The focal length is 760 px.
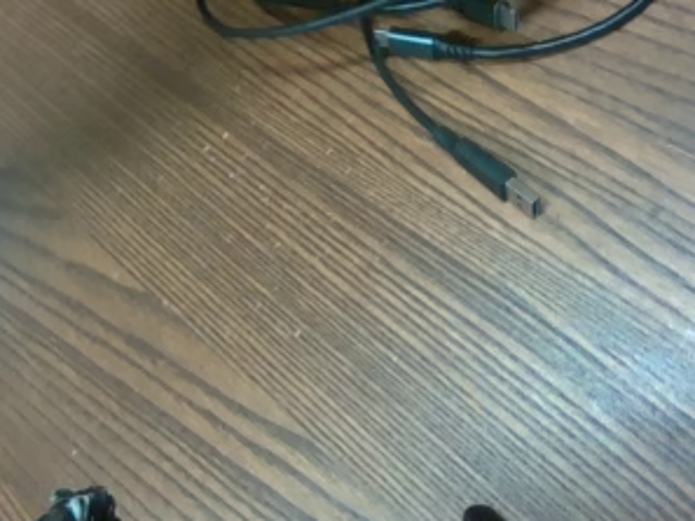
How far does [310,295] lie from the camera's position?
31.2cm

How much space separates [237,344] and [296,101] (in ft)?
0.357

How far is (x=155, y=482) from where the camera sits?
323 millimetres

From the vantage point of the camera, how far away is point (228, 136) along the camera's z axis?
0.343m

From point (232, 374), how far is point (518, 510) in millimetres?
125

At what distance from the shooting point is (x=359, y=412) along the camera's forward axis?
29.4cm

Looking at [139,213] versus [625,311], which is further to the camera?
[139,213]

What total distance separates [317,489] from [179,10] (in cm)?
23.7

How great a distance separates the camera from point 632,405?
25.9 cm

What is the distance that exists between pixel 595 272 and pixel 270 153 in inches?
5.68

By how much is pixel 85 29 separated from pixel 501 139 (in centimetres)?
23.3

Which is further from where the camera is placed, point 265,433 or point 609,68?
point 265,433

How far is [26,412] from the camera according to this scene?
35.9 centimetres

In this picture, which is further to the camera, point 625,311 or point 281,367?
point 281,367

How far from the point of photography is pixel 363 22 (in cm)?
32.3

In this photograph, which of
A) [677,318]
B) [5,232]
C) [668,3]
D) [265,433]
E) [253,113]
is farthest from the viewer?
[5,232]

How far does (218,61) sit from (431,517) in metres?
0.221

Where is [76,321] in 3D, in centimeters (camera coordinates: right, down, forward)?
(-13.1, 2.9, 35.7)

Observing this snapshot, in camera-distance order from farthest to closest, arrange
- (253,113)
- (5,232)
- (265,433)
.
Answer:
(5,232) → (253,113) → (265,433)

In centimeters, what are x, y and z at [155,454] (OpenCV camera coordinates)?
(-8.4, 8.5, 32.6)

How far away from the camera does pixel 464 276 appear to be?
289mm

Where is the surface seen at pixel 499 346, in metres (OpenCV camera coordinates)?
(0.054, 0.031, 0.279)

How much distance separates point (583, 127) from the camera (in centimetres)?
28.3
